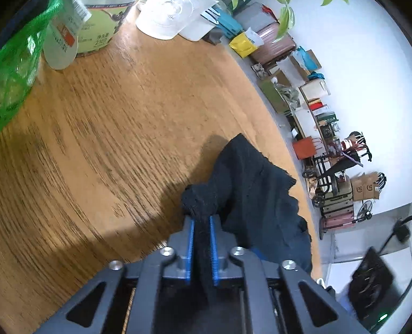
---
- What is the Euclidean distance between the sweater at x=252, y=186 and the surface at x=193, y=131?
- They're about 0.096m apart.
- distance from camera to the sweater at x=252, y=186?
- Somewhere near 0.195m.
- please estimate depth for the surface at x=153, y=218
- That's 0.111m.
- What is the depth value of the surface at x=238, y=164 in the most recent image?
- It's roughly 0.169m from the lens.
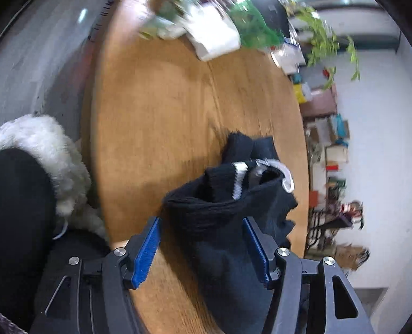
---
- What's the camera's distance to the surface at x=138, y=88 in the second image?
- I'd estimate 0.122m.
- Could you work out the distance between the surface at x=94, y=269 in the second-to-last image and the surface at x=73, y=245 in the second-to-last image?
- Estimated: 0.020m.
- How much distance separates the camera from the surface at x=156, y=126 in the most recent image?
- Maybe 0.134m.
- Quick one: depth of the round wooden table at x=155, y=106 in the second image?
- About 0.134m.
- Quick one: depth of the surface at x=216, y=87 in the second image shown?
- Around 0.196m.
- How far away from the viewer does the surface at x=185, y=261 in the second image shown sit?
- It's about 0.140m away.
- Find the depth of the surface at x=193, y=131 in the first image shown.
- I'd say 0.160m.
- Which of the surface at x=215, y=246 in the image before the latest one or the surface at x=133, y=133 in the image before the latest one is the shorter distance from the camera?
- It looks like the surface at x=215, y=246 in the image before the latest one is nearer.
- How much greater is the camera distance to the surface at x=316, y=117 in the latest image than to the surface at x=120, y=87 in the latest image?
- It's 1.741m deeper.
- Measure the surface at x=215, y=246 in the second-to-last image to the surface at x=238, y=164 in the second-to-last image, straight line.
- About 0.103m, straight-line.
